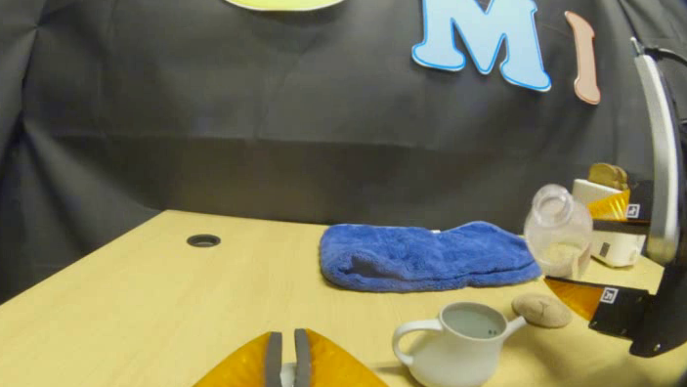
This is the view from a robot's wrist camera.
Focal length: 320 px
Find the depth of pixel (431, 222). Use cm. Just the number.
68.5
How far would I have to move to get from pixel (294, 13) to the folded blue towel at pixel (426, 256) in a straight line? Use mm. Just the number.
566
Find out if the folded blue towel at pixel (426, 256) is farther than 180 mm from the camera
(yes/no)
Yes.
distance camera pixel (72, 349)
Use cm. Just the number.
15.9
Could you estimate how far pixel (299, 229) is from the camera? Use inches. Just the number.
24.1
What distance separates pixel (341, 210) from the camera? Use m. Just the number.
0.650
